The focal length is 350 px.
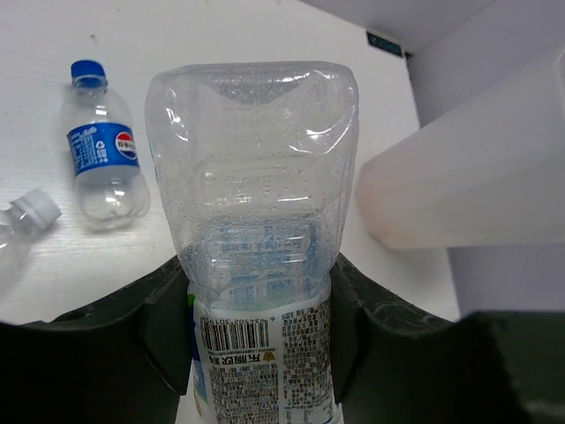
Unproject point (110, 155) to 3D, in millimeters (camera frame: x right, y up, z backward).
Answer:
(-148, 54, -309)

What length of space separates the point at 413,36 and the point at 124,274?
0.711 m

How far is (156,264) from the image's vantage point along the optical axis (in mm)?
364

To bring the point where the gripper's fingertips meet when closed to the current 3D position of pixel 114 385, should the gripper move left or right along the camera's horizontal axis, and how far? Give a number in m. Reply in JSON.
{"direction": "left", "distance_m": 0.027}

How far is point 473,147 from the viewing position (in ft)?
1.246

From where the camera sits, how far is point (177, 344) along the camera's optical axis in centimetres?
10.7

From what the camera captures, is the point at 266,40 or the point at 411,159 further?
the point at 266,40

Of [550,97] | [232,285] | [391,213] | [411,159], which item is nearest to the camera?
[232,285]

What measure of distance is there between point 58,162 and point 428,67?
0.734 metres

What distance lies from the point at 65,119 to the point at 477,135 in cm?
43.5

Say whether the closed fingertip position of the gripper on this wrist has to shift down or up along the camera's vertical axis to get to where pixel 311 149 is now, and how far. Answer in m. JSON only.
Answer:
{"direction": "up", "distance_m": 0.040}

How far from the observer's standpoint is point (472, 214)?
15.68 inches

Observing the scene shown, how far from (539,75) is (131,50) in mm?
432

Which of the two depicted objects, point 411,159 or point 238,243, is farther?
point 411,159

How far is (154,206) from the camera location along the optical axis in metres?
0.376

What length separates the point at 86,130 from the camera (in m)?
0.306

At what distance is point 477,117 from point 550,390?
0.428 m

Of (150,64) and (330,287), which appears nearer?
(330,287)

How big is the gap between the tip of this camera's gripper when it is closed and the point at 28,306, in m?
0.264

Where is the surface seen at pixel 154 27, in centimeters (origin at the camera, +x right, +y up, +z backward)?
(-14.9, 22.9, -41.9)

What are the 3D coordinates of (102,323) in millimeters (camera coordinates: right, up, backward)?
(-34, -21, -67)

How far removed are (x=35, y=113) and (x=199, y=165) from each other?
1.000 feet

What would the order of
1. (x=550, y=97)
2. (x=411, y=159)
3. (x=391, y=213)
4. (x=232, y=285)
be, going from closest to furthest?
(x=232, y=285), (x=550, y=97), (x=411, y=159), (x=391, y=213)

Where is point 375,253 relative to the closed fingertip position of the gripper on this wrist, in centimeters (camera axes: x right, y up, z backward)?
(16.3, -4.3, -39.9)

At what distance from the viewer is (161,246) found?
1.217 feet

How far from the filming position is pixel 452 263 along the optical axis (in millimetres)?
701

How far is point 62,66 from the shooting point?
1.156 feet
